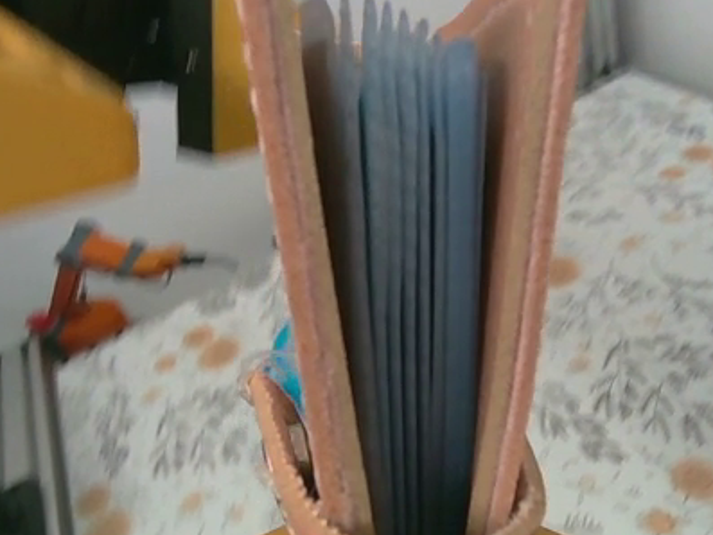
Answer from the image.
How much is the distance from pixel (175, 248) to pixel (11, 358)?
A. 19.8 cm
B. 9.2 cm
A.
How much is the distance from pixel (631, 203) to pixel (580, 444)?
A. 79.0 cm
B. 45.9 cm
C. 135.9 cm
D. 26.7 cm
D.
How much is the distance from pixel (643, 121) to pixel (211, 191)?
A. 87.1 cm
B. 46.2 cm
B.
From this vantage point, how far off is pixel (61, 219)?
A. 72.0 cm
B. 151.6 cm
A.
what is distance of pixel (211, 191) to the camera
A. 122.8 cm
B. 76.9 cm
B.
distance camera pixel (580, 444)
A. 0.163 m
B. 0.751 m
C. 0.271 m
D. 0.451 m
D.
